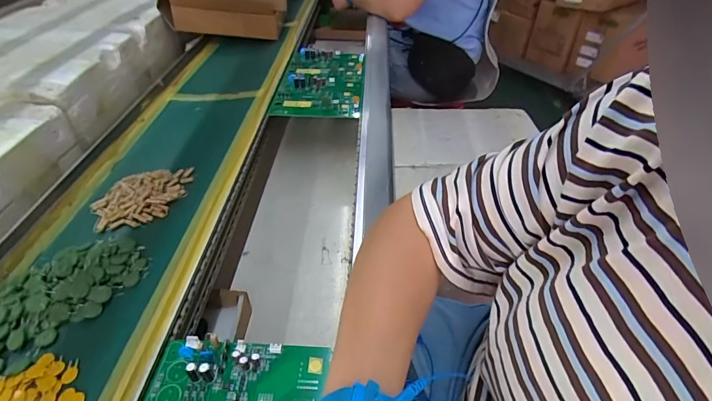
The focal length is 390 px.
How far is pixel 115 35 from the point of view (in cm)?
72.1

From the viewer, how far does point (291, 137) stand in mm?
696

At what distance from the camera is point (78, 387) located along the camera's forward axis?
0.316 meters

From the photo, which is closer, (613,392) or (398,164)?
(613,392)

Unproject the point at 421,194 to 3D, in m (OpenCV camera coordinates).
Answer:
(0.059, -0.005, 0.354)

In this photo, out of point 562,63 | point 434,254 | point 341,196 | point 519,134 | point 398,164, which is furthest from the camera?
point 562,63

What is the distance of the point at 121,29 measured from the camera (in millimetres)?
764

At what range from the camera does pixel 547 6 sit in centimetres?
243.3

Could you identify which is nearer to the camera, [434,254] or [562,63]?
[434,254]

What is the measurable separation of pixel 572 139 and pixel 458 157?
0.744 m

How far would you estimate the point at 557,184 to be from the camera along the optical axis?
263 mm

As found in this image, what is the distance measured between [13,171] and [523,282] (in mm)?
589

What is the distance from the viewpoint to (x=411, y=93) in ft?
4.172

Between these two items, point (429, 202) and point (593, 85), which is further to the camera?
point (593, 85)

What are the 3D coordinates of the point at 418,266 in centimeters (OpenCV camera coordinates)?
(5.2, 5.5, 32.8)

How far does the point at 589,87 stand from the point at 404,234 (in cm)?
207.1

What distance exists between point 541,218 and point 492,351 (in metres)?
0.106

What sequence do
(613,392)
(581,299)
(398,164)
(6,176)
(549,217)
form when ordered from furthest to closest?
(398,164) → (6,176) → (549,217) → (581,299) → (613,392)

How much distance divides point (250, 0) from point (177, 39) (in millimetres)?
209

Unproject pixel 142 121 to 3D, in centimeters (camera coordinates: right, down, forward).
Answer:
(-34.2, -12.6, 63.2)

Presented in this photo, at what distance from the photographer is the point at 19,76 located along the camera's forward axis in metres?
0.581

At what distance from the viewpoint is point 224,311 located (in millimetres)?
487

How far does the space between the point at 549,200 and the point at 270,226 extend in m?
0.421
